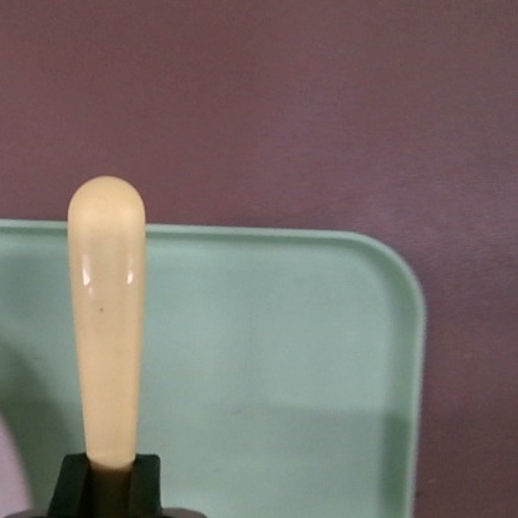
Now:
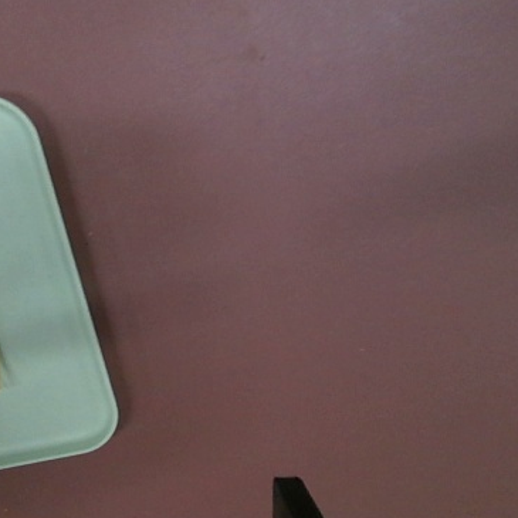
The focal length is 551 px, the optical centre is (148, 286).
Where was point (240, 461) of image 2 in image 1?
out of view
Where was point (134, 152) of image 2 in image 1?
out of view
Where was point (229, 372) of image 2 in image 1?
out of view
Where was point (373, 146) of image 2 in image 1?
out of view
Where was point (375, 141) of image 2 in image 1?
out of view
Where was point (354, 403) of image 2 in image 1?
out of view
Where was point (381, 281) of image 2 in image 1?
out of view
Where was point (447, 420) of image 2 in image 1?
out of view
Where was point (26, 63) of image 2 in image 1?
[421, 207]
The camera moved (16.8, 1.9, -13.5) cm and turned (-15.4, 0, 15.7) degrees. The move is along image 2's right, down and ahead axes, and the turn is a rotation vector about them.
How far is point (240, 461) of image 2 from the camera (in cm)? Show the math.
In image 1: out of view, so can't triangulate
Estimated depth ~ 43.5 cm
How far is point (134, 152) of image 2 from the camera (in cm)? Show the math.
In image 1: out of view, so can't triangulate
Estimated depth ~ 35.8 cm
